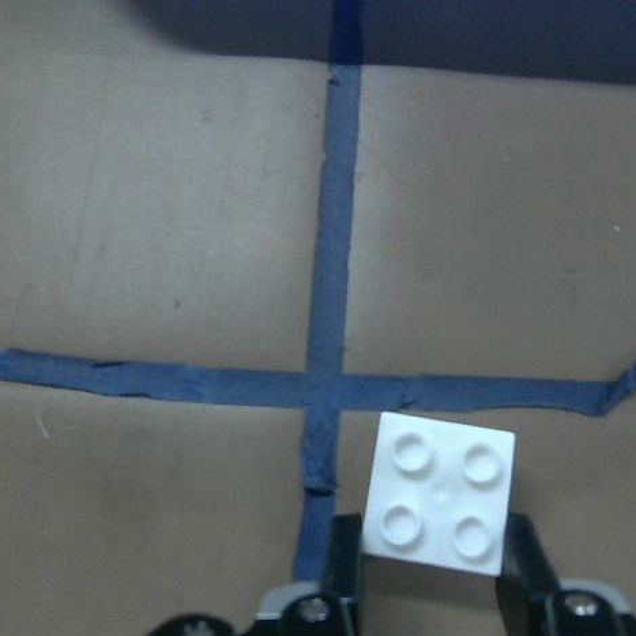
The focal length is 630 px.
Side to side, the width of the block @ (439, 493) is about 1.2 inches.
